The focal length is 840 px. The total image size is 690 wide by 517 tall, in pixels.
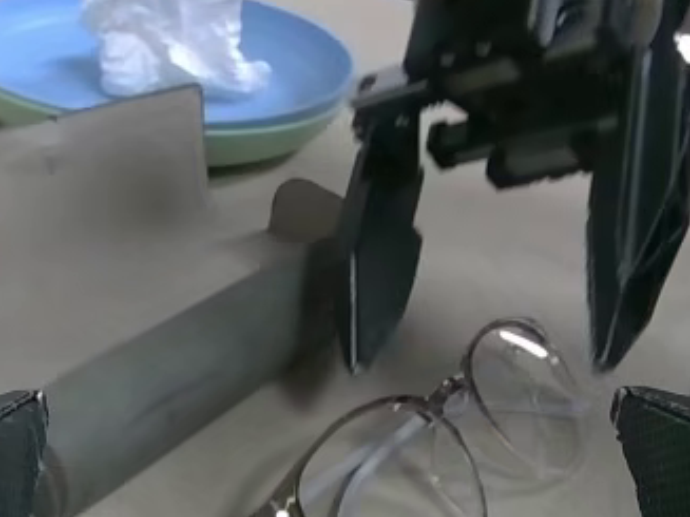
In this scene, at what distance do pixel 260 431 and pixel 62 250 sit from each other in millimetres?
101

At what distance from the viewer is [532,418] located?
0.234m

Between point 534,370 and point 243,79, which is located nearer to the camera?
point 534,370

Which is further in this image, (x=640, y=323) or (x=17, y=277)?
(x=17, y=277)

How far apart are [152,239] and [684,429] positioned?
0.726 ft

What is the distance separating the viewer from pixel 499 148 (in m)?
0.236

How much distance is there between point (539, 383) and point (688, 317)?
0.086 metres

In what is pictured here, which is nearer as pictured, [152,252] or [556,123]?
[556,123]

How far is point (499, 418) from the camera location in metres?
0.231

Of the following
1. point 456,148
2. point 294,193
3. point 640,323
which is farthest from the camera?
point 294,193

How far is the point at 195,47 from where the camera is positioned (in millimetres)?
388

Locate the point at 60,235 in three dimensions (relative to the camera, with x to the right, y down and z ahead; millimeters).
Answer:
(-94, -8, 270)

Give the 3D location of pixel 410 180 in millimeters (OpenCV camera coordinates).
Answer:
(19, -22, 248)

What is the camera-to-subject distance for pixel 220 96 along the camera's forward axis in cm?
39.4

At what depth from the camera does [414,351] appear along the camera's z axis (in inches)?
9.88

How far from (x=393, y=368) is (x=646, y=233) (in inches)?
3.19

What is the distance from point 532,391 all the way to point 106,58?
0.249m

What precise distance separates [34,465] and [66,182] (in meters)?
0.196

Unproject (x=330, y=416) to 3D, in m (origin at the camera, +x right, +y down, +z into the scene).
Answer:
(-0.004, 0.042, 0.219)

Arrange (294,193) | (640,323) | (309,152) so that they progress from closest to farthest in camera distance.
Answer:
(640,323)
(294,193)
(309,152)

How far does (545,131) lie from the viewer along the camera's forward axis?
0.227m

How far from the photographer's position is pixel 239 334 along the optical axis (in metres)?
0.215

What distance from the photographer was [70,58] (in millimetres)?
413
